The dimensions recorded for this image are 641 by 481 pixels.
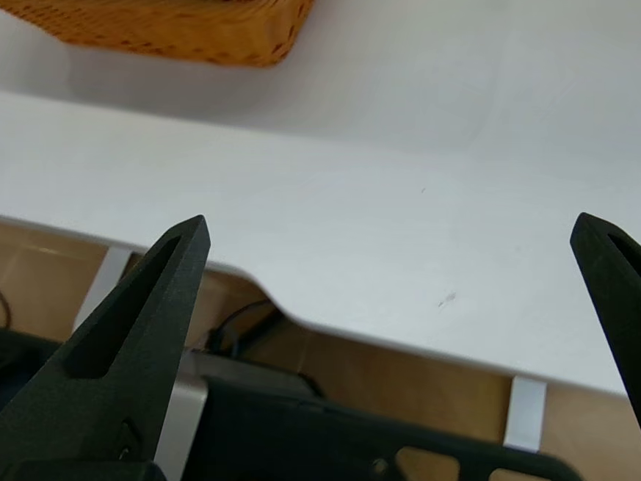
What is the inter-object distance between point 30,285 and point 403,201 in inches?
43.03

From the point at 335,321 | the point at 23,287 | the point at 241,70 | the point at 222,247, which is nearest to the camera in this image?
the point at 335,321

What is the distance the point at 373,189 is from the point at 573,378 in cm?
17.4

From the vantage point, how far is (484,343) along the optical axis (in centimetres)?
27.7

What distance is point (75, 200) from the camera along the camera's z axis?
38.3 centimetres

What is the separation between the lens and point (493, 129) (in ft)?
1.112

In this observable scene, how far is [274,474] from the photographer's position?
0.823ft

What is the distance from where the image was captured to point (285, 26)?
1.205ft

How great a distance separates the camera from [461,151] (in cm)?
33.6

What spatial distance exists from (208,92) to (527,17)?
0.269 m

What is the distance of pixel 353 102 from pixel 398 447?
0.253 meters

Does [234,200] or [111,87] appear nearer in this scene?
[234,200]

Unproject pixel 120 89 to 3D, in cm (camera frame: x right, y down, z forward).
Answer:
(-17.5, -13.2, 42.7)

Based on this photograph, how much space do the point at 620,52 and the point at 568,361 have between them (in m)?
0.243

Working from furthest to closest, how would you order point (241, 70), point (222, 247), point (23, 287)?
point (23, 287)
point (241, 70)
point (222, 247)

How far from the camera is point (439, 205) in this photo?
32.1 cm

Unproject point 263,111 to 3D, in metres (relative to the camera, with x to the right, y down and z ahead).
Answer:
(-0.045, -0.103, 0.386)

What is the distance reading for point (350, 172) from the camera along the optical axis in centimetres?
34.6

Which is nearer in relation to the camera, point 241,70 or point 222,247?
point 222,247

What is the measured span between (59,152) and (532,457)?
41.3 cm

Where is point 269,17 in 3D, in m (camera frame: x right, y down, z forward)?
(-0.035, -0.157, 0.339)

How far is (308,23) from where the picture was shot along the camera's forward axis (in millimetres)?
420

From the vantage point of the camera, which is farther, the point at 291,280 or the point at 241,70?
the point at 241,70
